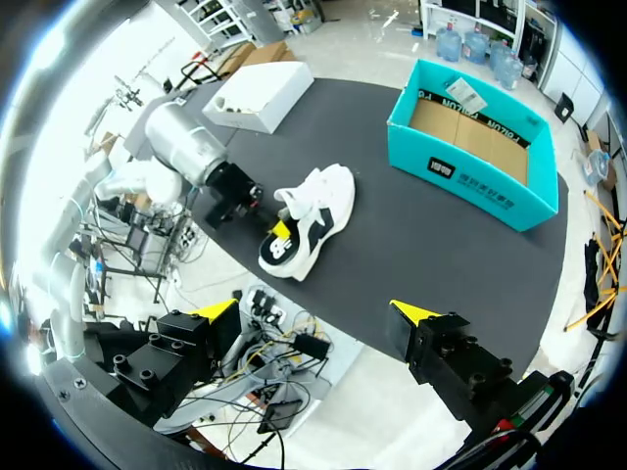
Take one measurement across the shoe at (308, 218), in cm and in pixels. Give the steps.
True size ≈ 23.9 cm
Endpoints: (293, 277), (321, 171)
Size in pixels = √((321 - 293)² + (277 - 171)²) = 110 px
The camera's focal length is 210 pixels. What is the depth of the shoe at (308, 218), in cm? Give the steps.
Distance = focal length × true size / size in pixels = 210 × 23.9 / 110 = 45.6 cm
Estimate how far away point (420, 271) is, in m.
0.400
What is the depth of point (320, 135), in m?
0.561
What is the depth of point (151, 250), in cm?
150.8
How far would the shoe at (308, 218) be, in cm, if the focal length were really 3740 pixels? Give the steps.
Distance = focal length × true size / size in pixels = 3740 × 23.9 / 110 = 812.6 cm
